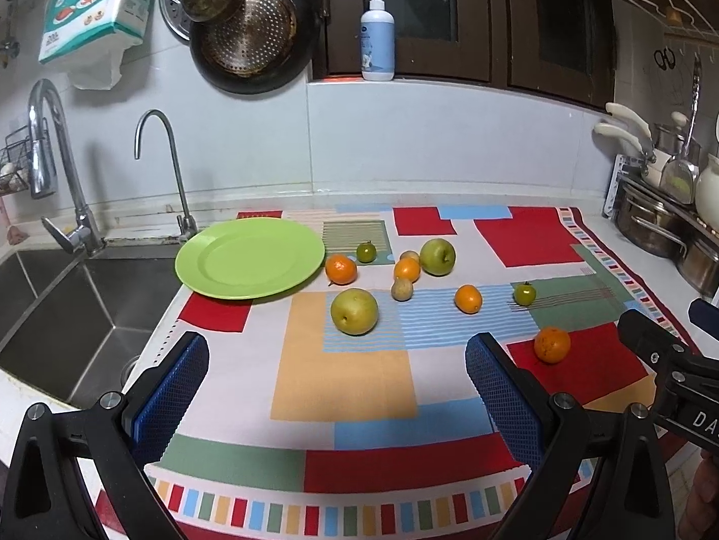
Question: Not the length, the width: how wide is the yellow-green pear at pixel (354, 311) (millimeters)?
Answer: Around 49 millimeters

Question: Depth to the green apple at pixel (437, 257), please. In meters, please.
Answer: Around 0.387 meters

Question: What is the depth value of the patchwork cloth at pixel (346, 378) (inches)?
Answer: Around 10.7 inches

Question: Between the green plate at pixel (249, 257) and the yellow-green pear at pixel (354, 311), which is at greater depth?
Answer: The green plate

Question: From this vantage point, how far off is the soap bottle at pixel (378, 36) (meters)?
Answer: Around 0.442 meters

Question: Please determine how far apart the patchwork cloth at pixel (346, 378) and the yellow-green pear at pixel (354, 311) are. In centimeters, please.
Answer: Around 6.7 centimeters

